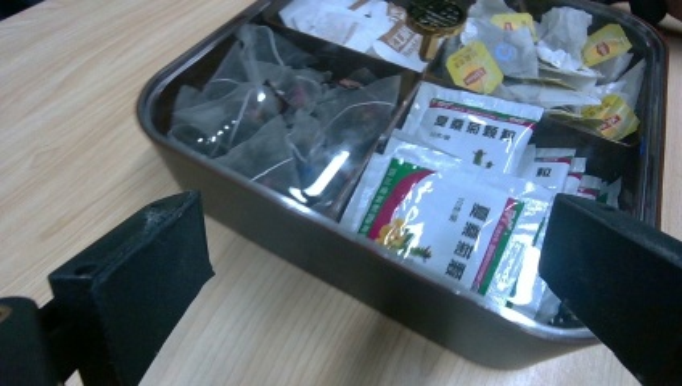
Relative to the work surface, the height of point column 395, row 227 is 4.4 centimeters.
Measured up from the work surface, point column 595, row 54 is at 4.4 centimeters.
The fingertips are 9.0 centimeters off the work surface.
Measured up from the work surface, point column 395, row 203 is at 4.7 centimeters.
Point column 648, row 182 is 5.7 centimeters above the work surface.
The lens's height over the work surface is 18.8 centimeters.
